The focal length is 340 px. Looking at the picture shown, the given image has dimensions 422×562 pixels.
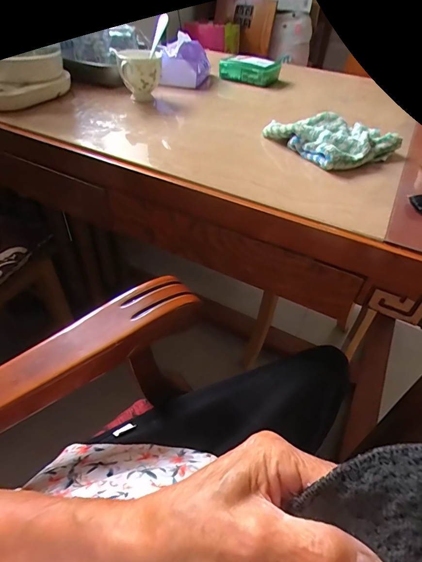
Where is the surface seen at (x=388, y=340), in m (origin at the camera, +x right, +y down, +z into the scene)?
(0.583, 0.196, 1.113)

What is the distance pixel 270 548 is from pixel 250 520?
0.014 m

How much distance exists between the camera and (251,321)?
3.329 ft

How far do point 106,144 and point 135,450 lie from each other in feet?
1.637

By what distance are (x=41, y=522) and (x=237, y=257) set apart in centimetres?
35.4

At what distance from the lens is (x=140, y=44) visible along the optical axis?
82.7 cm

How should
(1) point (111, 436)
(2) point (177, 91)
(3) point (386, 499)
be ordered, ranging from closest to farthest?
(3) point (386, 499), (1) point (111, 436), (2) point (177, 91)

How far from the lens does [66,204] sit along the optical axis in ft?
2.600

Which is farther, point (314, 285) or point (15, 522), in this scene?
point (314, 285)

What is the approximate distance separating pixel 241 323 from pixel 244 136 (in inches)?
22.35

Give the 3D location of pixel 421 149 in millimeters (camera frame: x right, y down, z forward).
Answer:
(351, -219, 564)

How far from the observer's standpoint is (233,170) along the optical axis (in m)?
0.482

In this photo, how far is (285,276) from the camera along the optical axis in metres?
0.454

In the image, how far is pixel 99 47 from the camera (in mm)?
710

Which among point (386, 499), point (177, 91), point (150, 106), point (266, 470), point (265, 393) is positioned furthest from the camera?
point (177, 91)

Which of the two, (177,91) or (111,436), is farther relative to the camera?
(177,91)

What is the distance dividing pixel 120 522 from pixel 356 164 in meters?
0.503

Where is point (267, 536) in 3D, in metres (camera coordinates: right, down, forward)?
(0.026, 0.115, 0.152)

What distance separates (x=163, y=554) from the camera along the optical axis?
160 millimetres

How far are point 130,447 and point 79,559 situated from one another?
6.85 inches

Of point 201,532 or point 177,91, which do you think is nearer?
point 201,532

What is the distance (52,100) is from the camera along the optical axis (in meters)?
0.577

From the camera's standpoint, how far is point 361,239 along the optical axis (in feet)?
1.244
